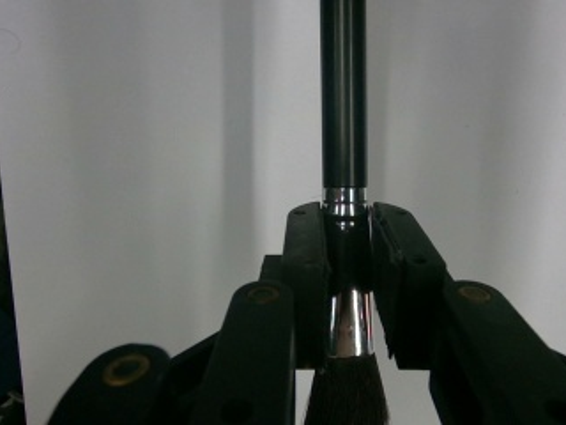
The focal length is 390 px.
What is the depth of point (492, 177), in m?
0.174
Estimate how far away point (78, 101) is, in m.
0.158
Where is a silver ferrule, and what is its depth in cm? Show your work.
Position in the image: (349, 321)
Opposite edges: (350, 289), (350, 356)
Apparent span = 356 − 289 = 67 px
Real span ≈ 1.6 cm
Depth = focal length × real span ÷ apparent span = 390 × 1.6 ÷ 67 = 9.3 cm
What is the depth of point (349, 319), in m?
0.092
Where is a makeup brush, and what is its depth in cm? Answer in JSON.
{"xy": [347, 395], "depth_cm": 8.7}
